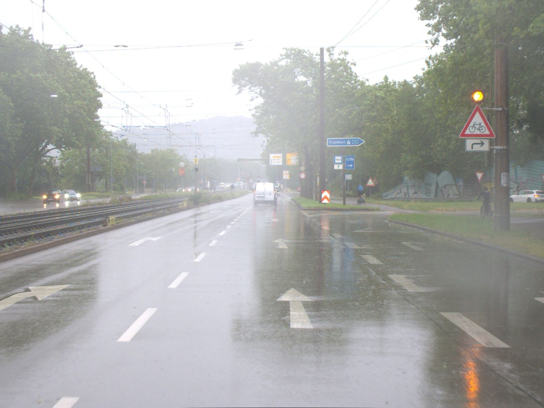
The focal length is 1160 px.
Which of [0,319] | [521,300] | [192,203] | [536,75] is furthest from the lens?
[192,203]

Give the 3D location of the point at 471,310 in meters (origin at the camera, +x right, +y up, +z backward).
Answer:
(6.27, -3.34, -36.58)

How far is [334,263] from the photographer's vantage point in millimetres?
77621

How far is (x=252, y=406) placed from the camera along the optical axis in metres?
8.26

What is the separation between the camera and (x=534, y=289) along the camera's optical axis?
35953mm

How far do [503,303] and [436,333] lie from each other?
229 centimetres

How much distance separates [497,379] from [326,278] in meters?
41.5

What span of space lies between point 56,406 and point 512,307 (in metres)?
29.5

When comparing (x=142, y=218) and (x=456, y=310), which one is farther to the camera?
(x=142, y=218)

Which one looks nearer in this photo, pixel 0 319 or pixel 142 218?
pixel 0 319

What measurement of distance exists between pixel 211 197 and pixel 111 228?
4455 centimetres

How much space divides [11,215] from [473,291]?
2312 centimetres

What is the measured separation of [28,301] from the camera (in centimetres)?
1535

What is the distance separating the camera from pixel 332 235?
74.1m

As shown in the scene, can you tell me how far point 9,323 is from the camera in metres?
13.0

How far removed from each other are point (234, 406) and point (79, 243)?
2077 centimetres

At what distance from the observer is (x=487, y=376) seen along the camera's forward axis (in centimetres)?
3640

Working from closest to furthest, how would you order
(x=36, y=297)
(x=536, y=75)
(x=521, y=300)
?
(x=36, y=297), (x=521, y=300), (x=536, y=75)

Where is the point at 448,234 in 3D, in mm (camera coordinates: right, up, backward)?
(5725, -977, -37718)

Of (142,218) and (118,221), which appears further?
(142,218)

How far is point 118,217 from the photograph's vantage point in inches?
1542

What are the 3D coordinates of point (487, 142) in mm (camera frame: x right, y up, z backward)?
(6740, 1893, -36376)

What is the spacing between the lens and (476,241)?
32.8m
